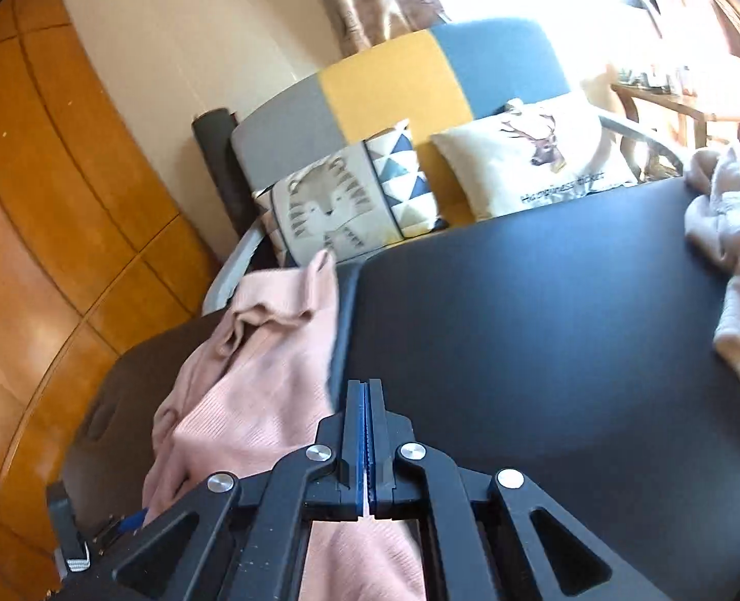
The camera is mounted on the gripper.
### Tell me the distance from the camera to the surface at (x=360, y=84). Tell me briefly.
It's about 0.759 m away.

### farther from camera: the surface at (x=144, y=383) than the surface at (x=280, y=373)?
Yes.

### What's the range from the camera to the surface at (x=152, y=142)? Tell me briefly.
It's about 1.044 m away.

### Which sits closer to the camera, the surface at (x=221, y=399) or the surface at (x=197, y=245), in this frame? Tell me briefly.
The surface at (x=221, y=399) is closer.

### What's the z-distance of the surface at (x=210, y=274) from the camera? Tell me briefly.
About 1.368 m.

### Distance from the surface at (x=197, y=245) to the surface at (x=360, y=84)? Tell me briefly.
Roughly 1.029 m.

